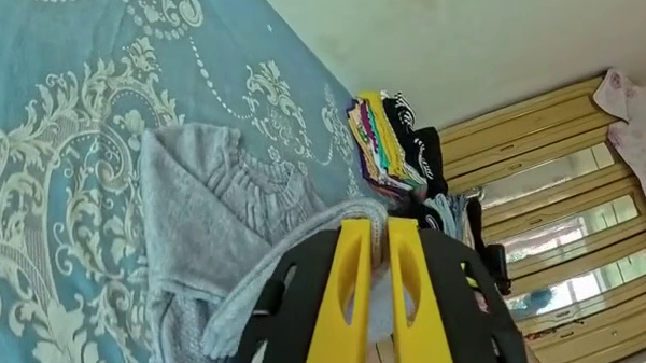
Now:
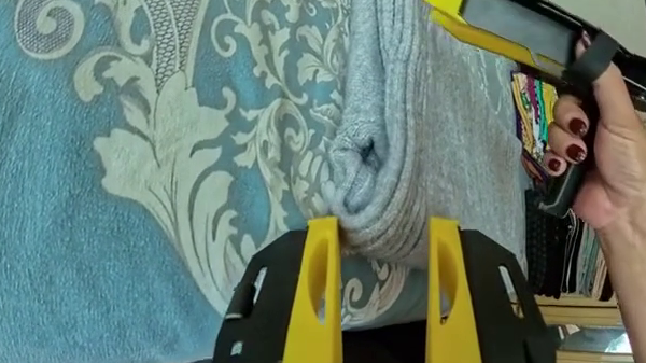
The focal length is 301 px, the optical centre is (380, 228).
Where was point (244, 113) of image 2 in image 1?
[90, 304]
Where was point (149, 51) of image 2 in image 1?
[33, 294]
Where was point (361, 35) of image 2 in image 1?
[148, 207]
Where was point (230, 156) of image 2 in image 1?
[92, 332]
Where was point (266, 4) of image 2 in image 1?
[79, 222]
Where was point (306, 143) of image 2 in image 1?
[131, 302]
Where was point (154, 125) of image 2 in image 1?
[52, 333]
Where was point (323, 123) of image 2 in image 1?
[138, 283]
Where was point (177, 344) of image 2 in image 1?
out of view
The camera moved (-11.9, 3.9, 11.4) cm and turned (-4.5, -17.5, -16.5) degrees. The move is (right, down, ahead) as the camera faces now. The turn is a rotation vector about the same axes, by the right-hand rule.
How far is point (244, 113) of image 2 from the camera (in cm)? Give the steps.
Match in image 1: (90, 304)
Lens distortion: too large to triangulate
Depth by eye ≈ 13.0 cm
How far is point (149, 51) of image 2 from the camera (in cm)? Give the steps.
Match in image 1: (33, 294)
Lens distortion: too large to triangulate
Depth by eye ≈ 8.8 cm
